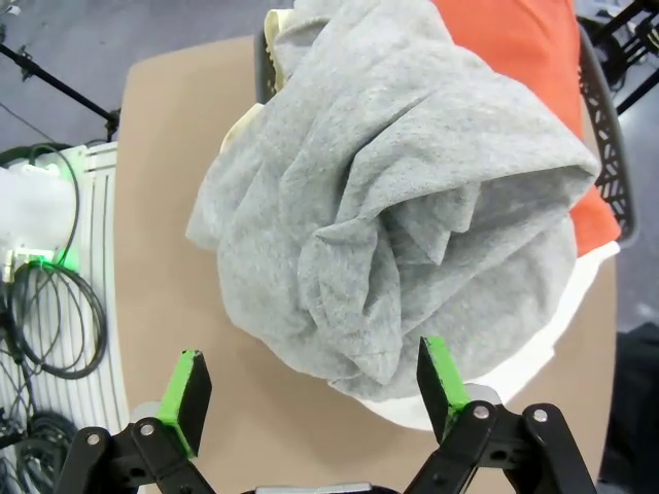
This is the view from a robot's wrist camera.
The range from the camera to point 211,16 is 1329 mm.
The straight-line distance between point 107,261 and the grey folds at 403,216 is 542 mm.
The camera's distance to point 107,261 is greater than its distance to the grey folds at 403,216 by 368 mm.
The picture puts point 581,367 at a depth of 356 mm.
For point 219,136 versus point 482,424, closer to the camera is point 482,424.
